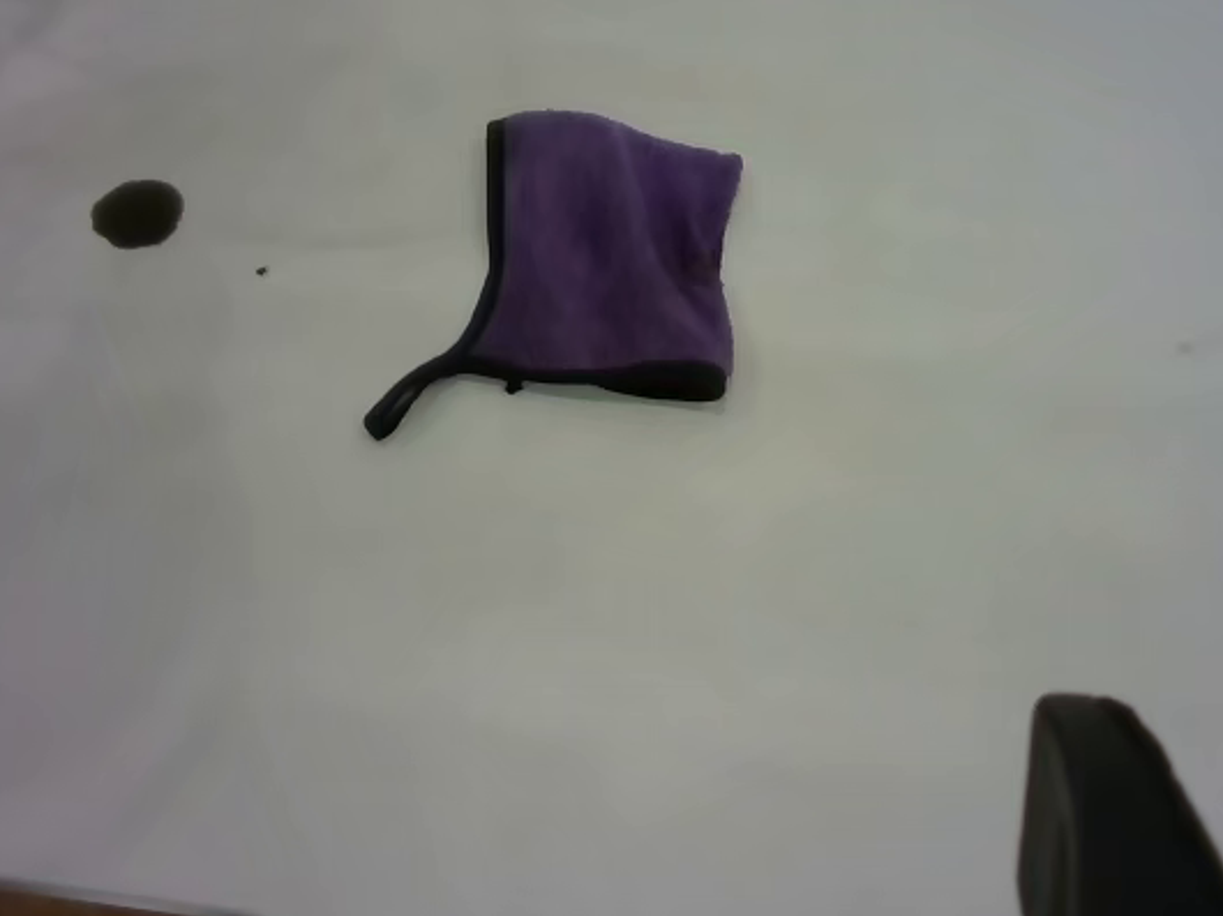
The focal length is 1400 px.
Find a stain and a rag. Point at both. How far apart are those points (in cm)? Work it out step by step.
Stain: at (137, 215), depth ≈ 58.5 cm
Rag: at (612, 259), depth ≈ 56.9 cm
Gap across the image ≈ 19.8 cm
Depth gap = 58.5 − 56.9 = 1.6 cm
Straight-line distance = √(gap across the image² + depth gap²) = √(19.8² + 1.6²) = 19.9 cm
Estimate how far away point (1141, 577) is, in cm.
51.2
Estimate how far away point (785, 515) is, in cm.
52.1
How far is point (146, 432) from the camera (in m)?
0.532
